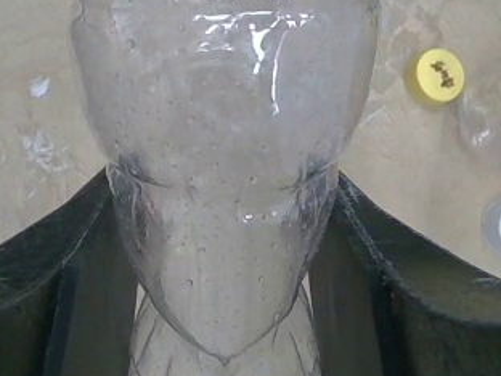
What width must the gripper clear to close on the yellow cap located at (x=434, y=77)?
The yellow cap located at (x=434, y=77) has a width of 0.032 m.
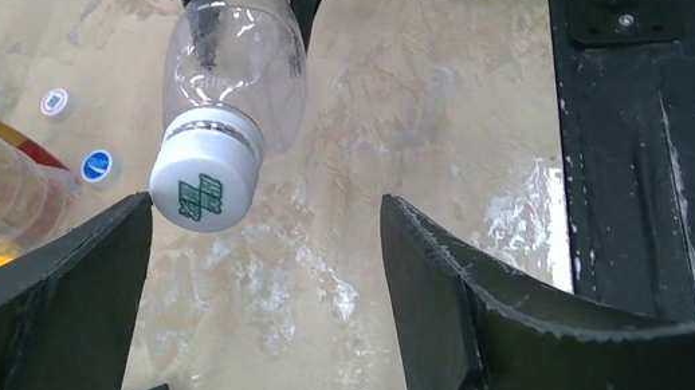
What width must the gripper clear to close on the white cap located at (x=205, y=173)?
The white cap located at (x=205, y=173) has a width of 0.028 m.
